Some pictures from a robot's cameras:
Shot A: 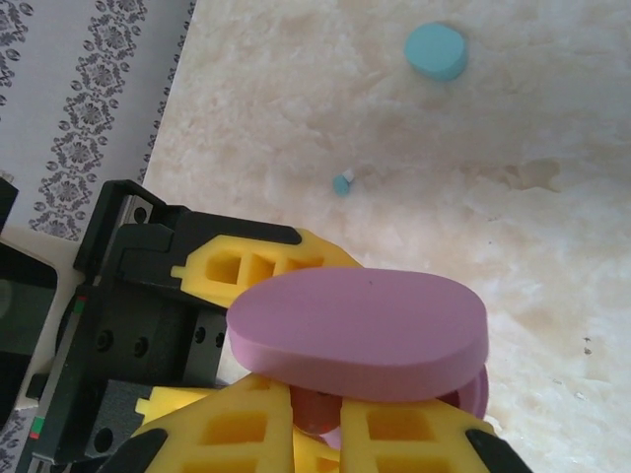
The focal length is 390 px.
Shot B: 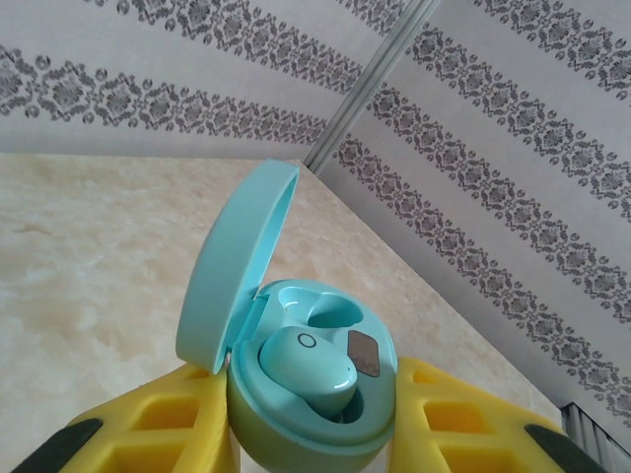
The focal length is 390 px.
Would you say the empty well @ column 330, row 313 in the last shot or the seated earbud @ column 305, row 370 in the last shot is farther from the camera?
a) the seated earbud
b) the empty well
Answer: b) the empty well
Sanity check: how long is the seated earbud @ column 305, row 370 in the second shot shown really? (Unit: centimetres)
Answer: 2.1 centimetres
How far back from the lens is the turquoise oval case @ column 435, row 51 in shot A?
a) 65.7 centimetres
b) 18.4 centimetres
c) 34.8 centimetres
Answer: c) 34.8 centimetres
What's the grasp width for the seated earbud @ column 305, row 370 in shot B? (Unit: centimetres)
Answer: 1.3 centimetres
